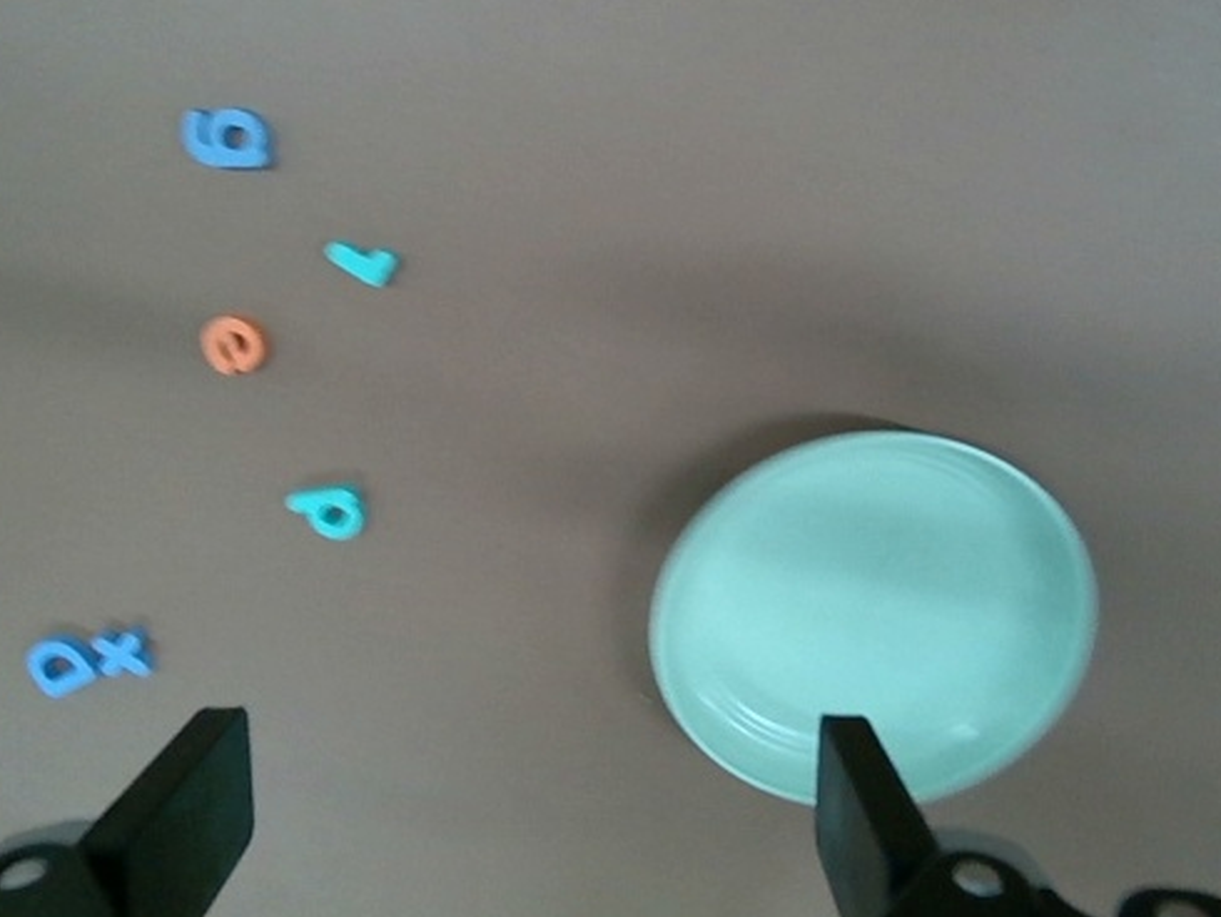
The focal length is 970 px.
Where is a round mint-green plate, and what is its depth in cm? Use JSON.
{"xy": [890, 579], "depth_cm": 45.0}
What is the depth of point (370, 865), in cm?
52.6
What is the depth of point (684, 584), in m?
0.439
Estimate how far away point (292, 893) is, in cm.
53.5
